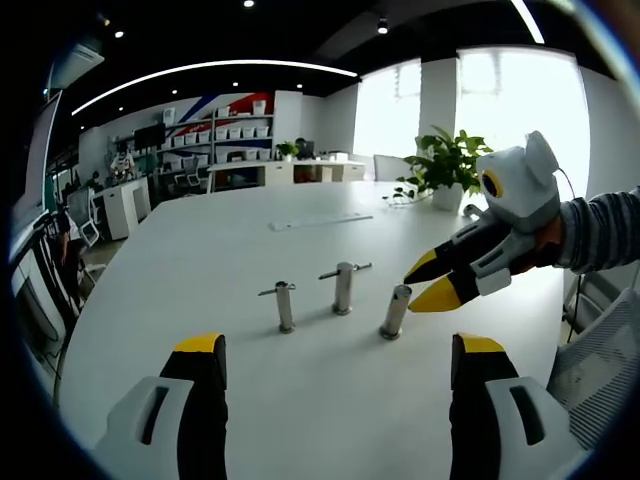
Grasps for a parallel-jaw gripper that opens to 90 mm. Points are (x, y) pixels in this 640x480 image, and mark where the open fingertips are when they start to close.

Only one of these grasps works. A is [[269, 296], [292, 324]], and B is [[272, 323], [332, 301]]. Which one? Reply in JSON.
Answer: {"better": "A", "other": "slips"}

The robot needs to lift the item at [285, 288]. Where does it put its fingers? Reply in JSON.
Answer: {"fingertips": [[255, 317], [302, 298]]}

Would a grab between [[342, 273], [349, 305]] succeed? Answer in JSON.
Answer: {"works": true}

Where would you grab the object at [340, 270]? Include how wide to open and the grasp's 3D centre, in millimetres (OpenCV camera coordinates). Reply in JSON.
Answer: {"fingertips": [[310, 300], [354, 280]], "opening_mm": 68, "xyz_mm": [1, 53, 243]}

